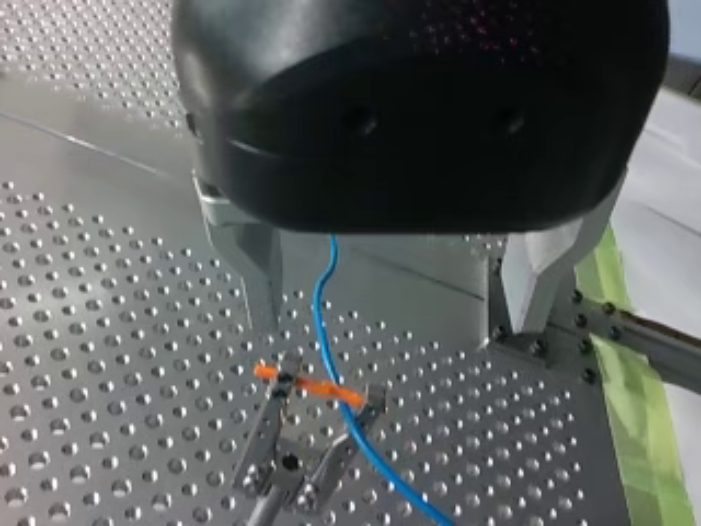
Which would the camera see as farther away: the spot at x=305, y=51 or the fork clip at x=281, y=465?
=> the fork clip at x=281, y=465
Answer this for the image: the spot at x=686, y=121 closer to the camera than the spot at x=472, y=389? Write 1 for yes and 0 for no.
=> 0
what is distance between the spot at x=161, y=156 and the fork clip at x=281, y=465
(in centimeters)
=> approx. 35.4 cm
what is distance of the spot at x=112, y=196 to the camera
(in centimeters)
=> approx. 46.0 cm
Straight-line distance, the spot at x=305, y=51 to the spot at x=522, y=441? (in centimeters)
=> approx. 38.9 cm
